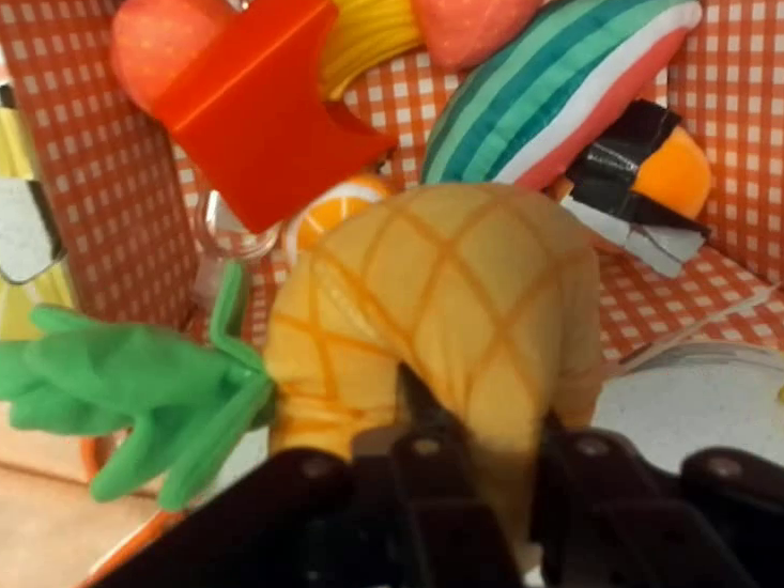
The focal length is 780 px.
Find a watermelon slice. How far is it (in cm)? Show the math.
Position in the image: (566, 81)
Opposite edges: (512, 42), (601, 131)
Size in pixels = √((601 − 512)² + (131 − 42)²) = 126 px
Actual size ≈ 4.2 cm
Distance = focal length × actual size / size in pixels = 780 × 4.2 / 126 = 26.0 cm
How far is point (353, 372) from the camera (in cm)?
16.4
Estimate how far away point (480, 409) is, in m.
0.141
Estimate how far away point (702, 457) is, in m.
0.123
